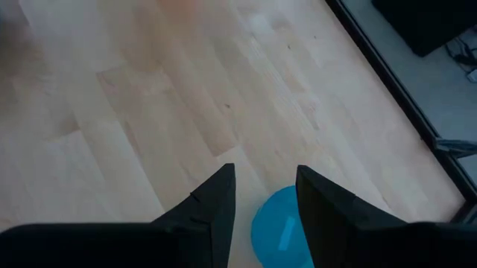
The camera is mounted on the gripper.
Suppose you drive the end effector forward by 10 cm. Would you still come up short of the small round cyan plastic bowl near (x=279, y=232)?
yes
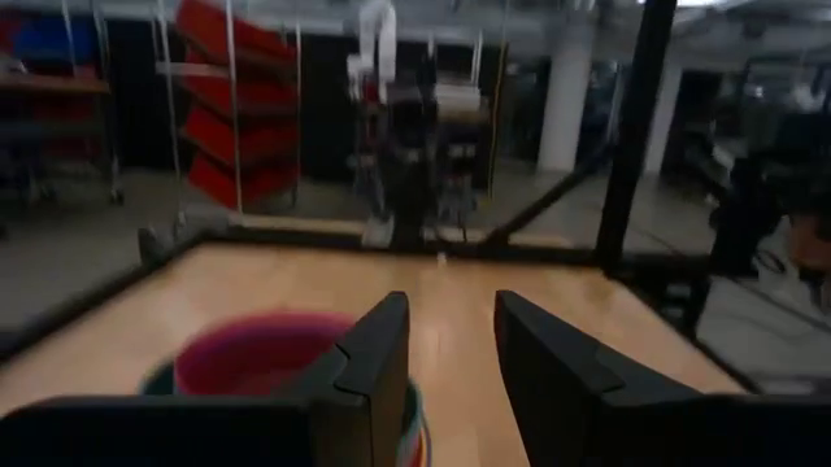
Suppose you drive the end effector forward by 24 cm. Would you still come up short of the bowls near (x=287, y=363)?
no
